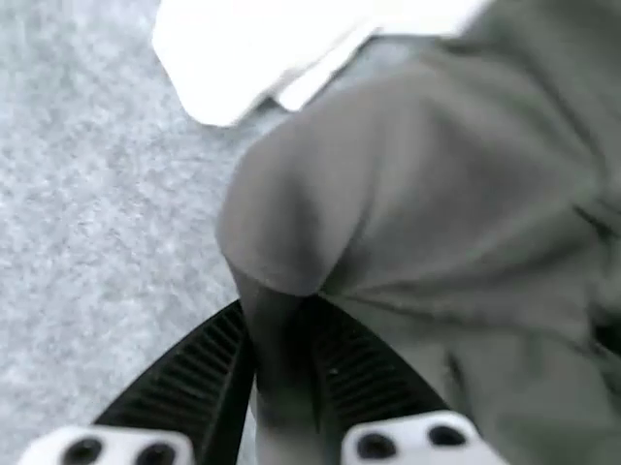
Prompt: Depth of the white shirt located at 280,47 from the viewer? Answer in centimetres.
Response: Approx. 10.6 cm

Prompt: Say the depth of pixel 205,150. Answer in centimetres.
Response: Approx. 12.0 cm

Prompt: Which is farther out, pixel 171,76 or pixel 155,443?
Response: Pixel 171,76

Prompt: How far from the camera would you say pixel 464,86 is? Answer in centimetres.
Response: Approx. 10.5 cm

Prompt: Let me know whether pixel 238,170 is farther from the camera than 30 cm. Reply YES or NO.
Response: NO

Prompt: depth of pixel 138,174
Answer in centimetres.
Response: Approx. 12.4 cm

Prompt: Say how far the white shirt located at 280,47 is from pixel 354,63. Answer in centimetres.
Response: Approx. 1.9 cm

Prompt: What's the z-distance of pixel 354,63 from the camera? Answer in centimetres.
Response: Approx. 10.9 cm

